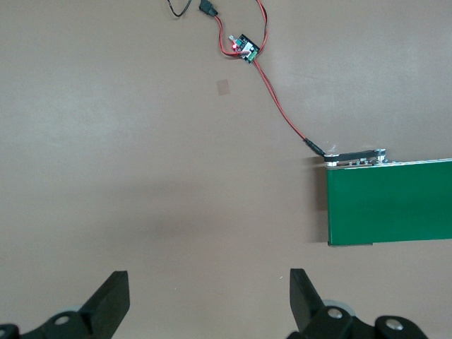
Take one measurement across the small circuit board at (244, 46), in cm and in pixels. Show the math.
True span ~ 6.4 cm
Edge pixels: (231, 35), (255, 56)
Apparent span = sqrt((255 - 231)**2 + (56 - 35)**2) = 32 px
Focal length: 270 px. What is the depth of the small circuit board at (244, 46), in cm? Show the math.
Depth = focal length * true span / apparent span = 270 * 6.4 / 32 = 54.0 cm
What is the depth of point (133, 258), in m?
0.638
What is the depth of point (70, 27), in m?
0.567
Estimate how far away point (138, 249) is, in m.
0.634
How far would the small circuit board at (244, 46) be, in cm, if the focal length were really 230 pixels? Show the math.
Depth = focal length * true span / apparent span = 230 * 6.4 / 32 = 46.0 cm
